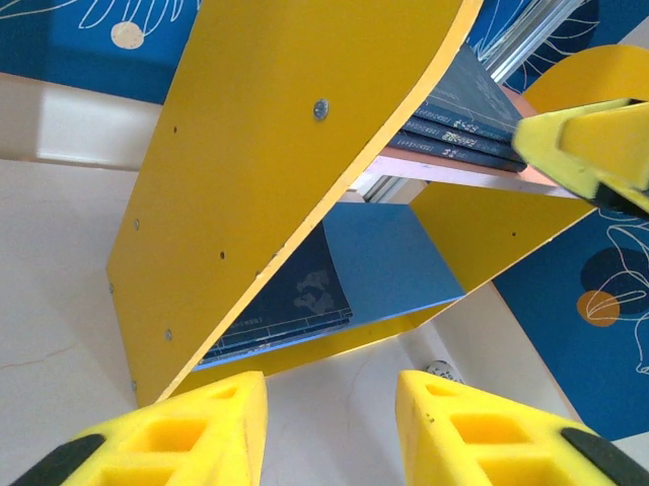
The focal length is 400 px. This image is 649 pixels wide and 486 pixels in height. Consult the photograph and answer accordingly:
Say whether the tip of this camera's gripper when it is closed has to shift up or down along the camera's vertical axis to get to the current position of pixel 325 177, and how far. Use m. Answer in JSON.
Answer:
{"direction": "up", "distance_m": 0.068}

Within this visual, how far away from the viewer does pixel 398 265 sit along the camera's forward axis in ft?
2.02

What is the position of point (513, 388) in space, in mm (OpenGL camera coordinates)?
(367, -284, -770)

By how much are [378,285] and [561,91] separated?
14.84 inches

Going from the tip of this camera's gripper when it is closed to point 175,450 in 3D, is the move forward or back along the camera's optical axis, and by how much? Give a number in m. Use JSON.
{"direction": "back", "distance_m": 0.023}

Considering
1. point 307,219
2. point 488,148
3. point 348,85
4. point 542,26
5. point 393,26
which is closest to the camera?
point 393,26

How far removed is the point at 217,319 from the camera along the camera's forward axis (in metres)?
0.29

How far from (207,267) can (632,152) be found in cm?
26.3

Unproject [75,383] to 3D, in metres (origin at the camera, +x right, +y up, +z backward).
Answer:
(-0.265, -0.150, -0.420)

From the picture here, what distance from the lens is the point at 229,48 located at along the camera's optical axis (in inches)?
10.37

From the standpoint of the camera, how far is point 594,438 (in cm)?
6.1

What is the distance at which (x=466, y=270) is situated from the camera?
68.1 cm

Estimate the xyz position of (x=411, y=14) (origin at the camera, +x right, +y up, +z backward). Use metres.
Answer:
(0.035, 0.093, -0.161)

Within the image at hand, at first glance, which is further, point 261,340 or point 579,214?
point 579,214

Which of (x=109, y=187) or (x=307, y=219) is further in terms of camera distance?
(x=109, y=187)

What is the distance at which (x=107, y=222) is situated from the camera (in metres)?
0.55

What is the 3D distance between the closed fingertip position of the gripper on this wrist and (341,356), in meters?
0.57

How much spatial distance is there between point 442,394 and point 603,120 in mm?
154

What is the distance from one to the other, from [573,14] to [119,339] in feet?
2.85

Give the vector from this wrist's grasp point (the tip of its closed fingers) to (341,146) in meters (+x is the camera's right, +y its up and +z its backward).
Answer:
(0.006, 0.082, -0.100)

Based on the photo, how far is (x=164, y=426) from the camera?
0.232 ft

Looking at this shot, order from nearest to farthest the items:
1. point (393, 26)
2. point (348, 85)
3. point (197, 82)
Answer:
1. point (393, 26)
2. point (348, 85)
3. point (197, 82)

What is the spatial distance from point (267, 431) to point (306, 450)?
0.196 ft

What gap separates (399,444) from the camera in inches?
23.54

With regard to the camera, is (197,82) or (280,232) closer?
(280,232)

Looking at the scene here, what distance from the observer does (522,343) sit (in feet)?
2.48

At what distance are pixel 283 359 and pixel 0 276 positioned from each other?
35.2cm
